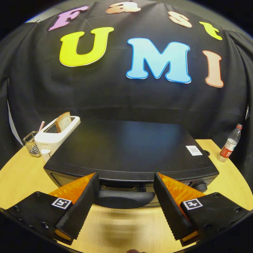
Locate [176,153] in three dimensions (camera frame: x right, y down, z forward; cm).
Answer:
(9.8, 6.0, 20.2)

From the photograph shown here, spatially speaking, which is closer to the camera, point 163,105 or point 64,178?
point 64,178

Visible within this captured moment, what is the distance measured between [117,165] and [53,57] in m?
0.699

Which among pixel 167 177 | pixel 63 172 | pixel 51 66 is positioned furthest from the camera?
pixel 51 66

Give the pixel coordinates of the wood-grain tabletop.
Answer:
[18, 179]

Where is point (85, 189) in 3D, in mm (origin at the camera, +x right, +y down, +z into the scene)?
(-42, 72, 93)

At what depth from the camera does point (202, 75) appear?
0.496 meters

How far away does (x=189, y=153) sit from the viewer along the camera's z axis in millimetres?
200

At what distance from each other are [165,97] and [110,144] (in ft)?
1.542

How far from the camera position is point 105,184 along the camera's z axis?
0.147m

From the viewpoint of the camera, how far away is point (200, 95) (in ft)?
1.820

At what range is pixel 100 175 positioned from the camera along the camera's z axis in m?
0.147

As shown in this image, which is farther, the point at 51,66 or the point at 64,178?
the point at 51,66

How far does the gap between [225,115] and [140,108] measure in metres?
0.641

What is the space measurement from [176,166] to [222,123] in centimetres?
77.4

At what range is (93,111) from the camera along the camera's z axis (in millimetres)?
578

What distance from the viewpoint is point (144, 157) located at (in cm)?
19.1

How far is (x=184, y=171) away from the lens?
156mm
